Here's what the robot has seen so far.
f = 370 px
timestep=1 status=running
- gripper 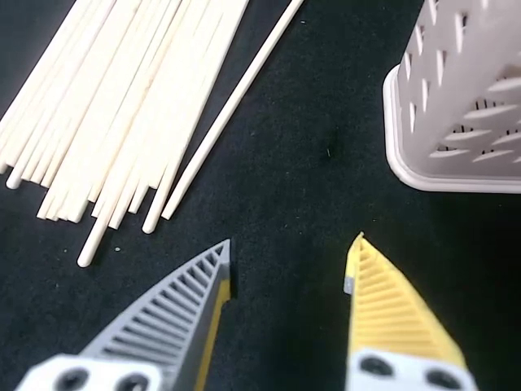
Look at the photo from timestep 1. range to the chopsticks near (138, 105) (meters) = 0.203
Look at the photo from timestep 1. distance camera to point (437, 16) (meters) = 0.129
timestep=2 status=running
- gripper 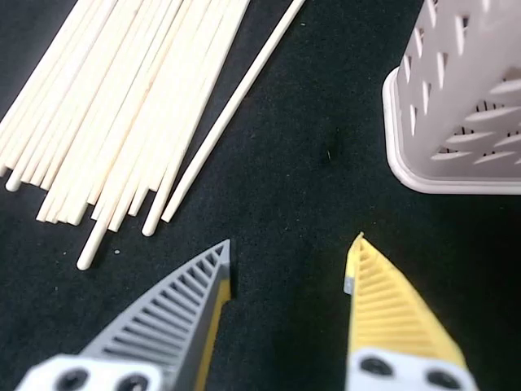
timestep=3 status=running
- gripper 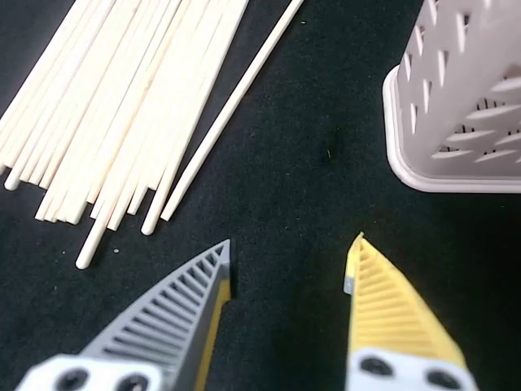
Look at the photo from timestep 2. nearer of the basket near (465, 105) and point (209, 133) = basket near (465, 105)
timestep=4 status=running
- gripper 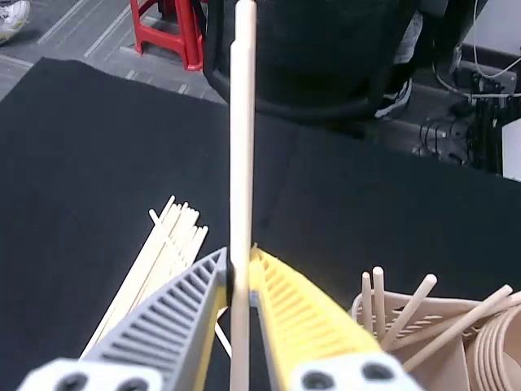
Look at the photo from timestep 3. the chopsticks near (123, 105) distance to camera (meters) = 0.203
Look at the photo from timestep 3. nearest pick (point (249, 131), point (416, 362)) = point (416, 362)
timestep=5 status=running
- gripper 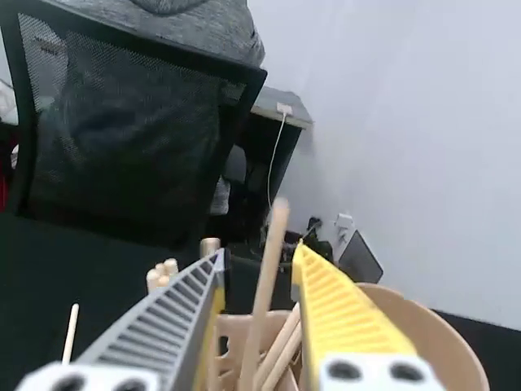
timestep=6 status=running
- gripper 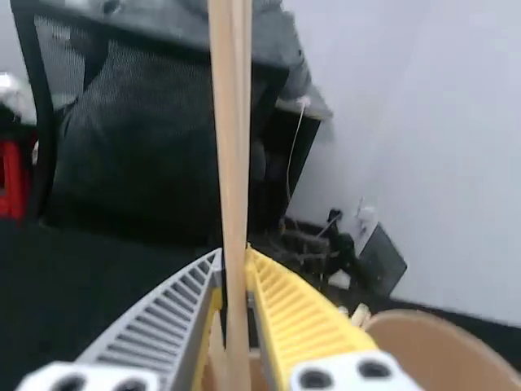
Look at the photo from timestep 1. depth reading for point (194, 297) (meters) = 0.101
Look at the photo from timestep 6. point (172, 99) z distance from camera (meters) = 0.655
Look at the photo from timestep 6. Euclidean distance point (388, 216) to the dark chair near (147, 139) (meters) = 0.951
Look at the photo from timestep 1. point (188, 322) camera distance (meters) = 0.093
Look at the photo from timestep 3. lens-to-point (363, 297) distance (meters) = 0.108
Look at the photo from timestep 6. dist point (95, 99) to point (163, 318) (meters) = 0.642
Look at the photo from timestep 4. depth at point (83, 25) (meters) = 1.620
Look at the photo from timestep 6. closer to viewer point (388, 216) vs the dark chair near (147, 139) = dark chair near (147, 139)
